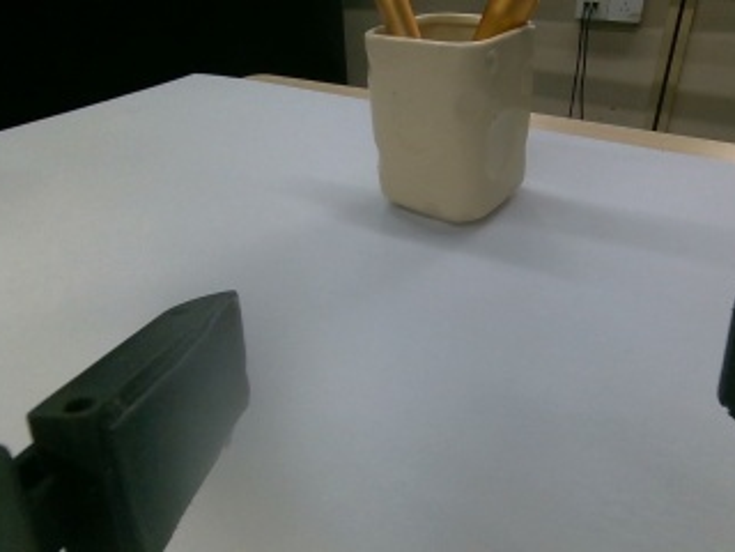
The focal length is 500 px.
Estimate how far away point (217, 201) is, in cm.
35.8
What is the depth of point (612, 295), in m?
0.257
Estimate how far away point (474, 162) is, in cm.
28.7
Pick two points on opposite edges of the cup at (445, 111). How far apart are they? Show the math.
Actual size ≈ 9.5 cm
Endpoints: (373, 111), (529, 111)
Size in the image = 529 - 373 = 156 px
